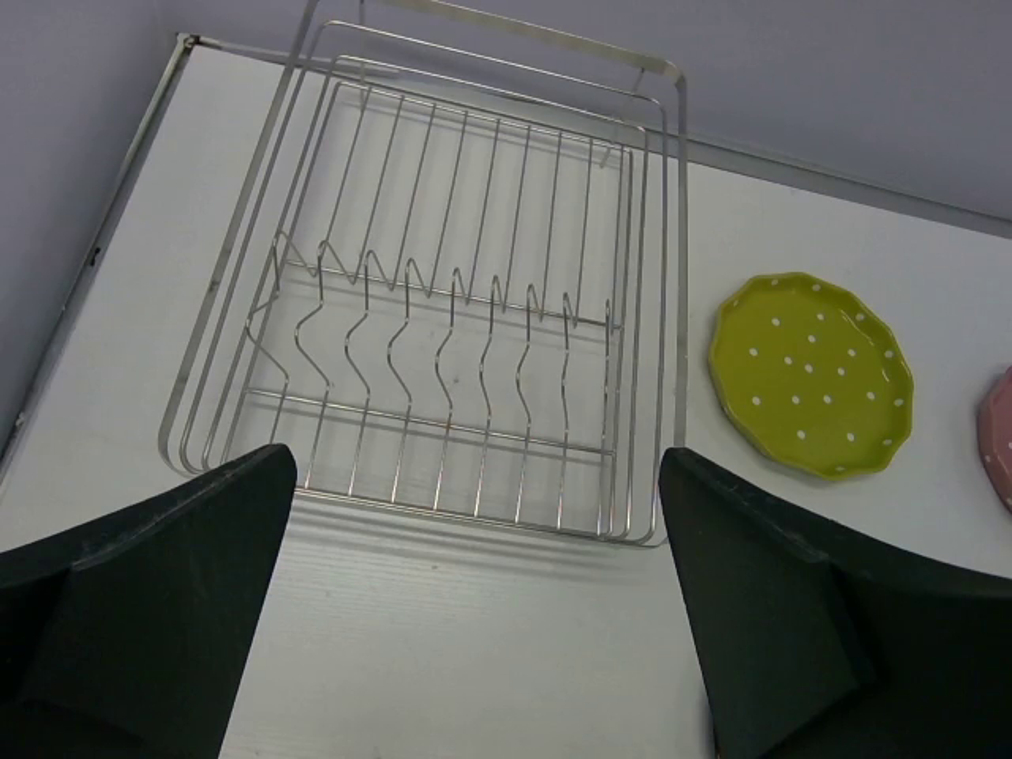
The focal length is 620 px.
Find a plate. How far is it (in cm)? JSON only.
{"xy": [810, 372], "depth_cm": 55.0}
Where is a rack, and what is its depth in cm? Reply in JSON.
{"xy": [440, 336], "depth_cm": 50.5}
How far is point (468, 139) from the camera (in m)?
0.58
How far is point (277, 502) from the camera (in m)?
0.14
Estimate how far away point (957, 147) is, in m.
0.61
